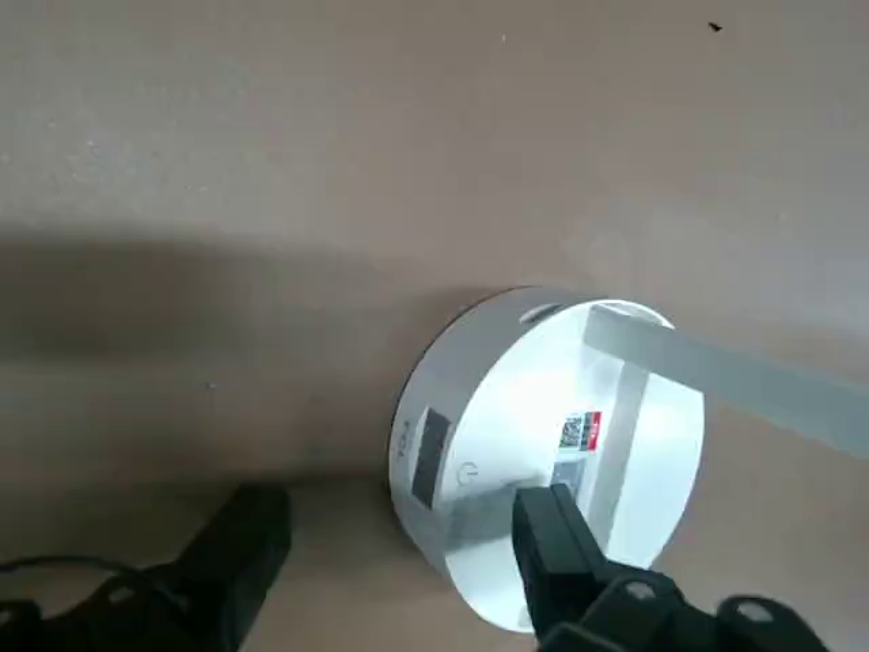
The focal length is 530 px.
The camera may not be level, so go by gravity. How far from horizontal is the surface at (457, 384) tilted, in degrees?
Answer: approx. 89 deg
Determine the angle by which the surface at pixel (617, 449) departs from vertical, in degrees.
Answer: approx. 34 deg
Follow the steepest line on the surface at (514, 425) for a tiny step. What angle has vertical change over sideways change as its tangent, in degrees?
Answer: approx. 1 deg
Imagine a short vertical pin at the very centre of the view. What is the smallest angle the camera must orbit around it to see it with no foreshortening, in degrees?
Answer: approx. 61 deg
